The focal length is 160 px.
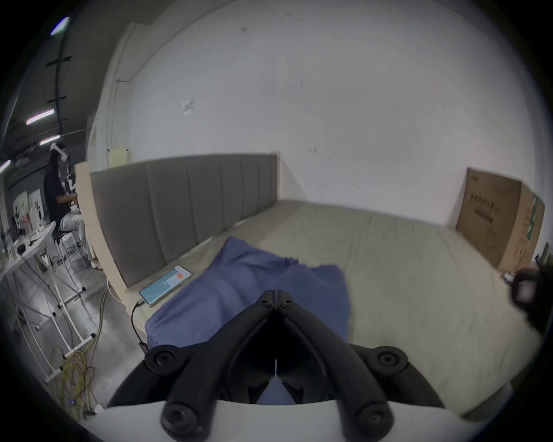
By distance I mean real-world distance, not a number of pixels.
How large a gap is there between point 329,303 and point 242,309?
0.655 ft

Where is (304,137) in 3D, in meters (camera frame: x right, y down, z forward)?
(0.199, -0.611, 1.076)

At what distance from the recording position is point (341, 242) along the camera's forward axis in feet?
2.073

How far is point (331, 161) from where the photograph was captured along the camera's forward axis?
1.060 meters

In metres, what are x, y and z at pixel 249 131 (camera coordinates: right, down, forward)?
(-0.225, -0.756, 1.220)

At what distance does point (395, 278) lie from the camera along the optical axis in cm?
40.6

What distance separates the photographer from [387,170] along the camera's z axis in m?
0.910

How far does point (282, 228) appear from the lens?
0.757 m

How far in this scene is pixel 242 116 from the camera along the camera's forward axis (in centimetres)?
119.8

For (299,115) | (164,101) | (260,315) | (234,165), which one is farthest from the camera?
(164,101)

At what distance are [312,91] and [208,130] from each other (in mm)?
1047

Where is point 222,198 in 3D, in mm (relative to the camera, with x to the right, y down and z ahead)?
(-237, -101, 690)

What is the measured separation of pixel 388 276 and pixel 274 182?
927mm

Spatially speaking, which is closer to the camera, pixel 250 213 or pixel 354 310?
pixel 354 310

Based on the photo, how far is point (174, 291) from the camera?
354 mm

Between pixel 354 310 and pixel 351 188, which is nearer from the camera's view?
pixel 354 310

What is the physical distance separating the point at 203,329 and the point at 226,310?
0.225 ft

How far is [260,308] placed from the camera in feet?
0.273

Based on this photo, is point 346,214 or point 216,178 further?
point 346,214

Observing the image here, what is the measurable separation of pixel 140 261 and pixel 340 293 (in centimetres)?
57.0

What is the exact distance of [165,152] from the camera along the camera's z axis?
1.757 metres

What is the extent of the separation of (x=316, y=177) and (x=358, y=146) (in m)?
0.380

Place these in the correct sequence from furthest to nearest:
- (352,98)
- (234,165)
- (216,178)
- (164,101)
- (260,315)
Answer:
(164,101) > (352,98) > (234,165) > (216,178) > (260,315)
